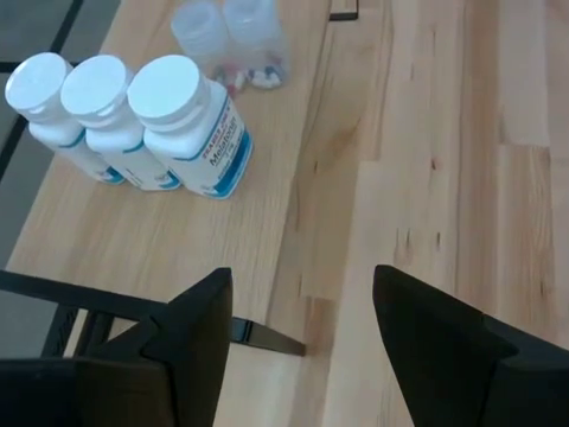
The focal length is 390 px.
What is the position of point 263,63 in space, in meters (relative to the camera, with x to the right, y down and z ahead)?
(-0.015, -0.104, 0.268)

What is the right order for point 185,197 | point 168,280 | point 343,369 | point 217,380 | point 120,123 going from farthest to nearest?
point 343,369 > point 185,197 > point 168,280 > point 120,123 > point 217,380

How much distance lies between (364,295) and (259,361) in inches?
4.49

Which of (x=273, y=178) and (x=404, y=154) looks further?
(x=404, y=154)

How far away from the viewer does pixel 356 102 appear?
437 millimetres

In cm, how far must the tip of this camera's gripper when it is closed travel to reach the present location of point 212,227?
14.5

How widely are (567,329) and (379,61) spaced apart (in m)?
0.33

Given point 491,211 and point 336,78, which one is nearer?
point 491,211

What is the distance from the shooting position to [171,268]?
23.9 centimetres

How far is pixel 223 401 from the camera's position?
34.3 centimetres

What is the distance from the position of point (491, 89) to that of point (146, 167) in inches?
14.39

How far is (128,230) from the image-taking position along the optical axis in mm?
255

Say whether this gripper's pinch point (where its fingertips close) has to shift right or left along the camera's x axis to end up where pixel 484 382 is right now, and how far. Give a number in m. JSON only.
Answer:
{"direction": "right", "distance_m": 0.026}

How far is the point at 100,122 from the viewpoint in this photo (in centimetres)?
19.7

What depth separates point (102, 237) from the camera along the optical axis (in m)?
0.26

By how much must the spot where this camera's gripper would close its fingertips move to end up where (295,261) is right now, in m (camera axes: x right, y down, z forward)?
(0.006, 0.027, 0.271)

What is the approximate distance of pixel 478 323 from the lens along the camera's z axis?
2.85 inches

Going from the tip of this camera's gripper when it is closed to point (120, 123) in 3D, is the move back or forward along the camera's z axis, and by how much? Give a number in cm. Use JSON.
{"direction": "forward", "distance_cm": 9.0}

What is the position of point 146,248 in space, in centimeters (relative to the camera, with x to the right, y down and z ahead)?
(-9.1, 2.3, 24.8)

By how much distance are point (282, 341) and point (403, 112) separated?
11.33 inches

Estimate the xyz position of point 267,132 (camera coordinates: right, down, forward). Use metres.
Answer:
(-0.012, -0.056, 0.265)

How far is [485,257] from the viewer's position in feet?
1.15

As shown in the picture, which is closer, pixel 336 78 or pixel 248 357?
pixel 248 357

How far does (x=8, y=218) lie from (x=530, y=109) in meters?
1.83

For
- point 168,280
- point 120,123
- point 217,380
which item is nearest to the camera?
point 217,380

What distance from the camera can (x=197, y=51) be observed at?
0.25 metres

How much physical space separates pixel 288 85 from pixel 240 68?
3.7 centimetres
